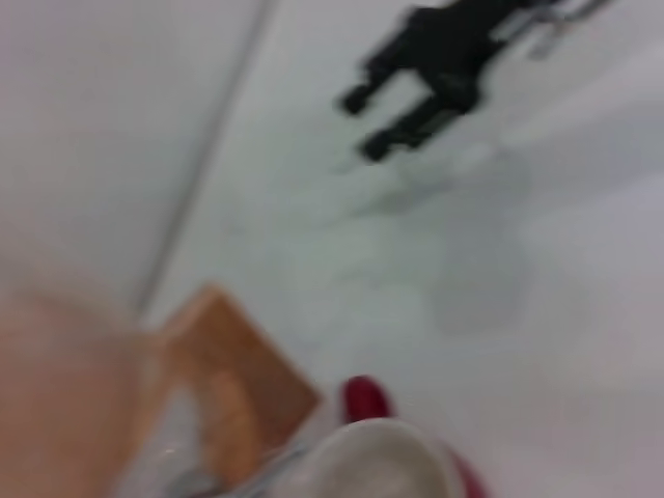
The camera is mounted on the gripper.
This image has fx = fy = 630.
(1) Find the depth of pixel (x=166, y=75).
1) 21.6 in
2) 15.3 in
Solution: 1
(2) Find the depth of pixel (x=397, y=163).
1) 9.7 in
2) 39.0 in
3) 19.5 in
4) 4.8 in
Solution: 3
(3) Find the depth of pixel (x=48, y=47).
1) 17.0 in
2) 24.9 in
Solution: 1
(4) Find the depth of pixel (x=426, y=260).
1) 17.1 in
2) 34.6 in
Solution: 1
(5) Find the depth of pixel (x=383, y=309).
1) 32.3 in
2) 16.8 in
Solution: 2
